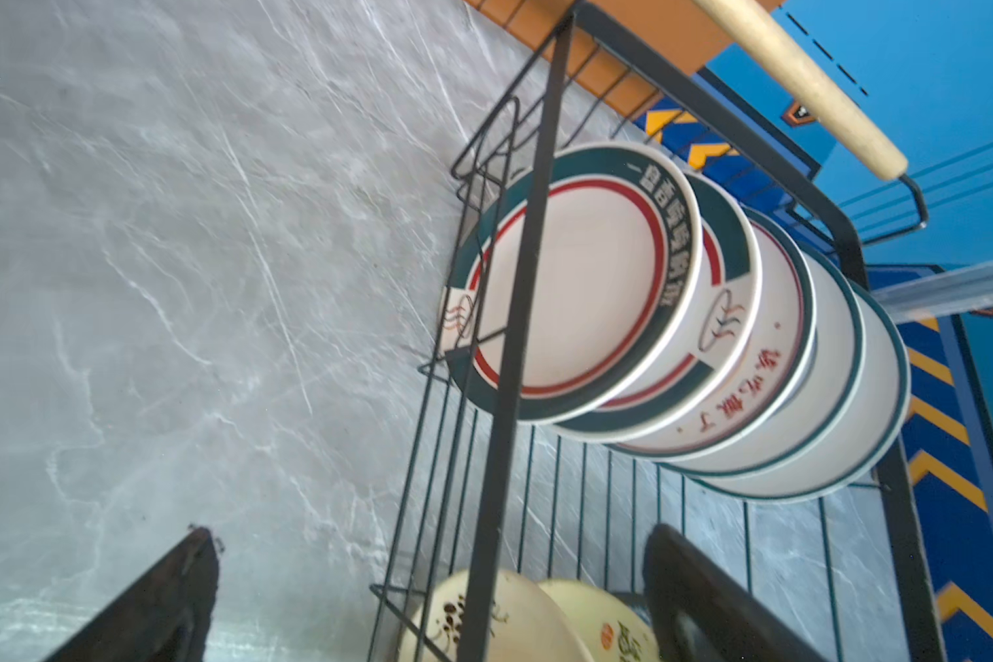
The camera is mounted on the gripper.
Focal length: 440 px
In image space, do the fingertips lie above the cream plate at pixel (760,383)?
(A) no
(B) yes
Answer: (A)
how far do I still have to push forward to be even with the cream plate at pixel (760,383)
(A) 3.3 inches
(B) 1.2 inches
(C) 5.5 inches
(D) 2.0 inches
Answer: (C)
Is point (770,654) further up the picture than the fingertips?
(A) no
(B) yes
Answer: (A)
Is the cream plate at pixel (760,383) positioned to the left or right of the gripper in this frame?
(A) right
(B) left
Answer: (A)
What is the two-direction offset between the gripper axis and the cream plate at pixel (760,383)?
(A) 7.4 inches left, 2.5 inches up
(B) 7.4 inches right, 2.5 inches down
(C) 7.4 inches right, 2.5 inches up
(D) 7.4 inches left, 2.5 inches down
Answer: (B)
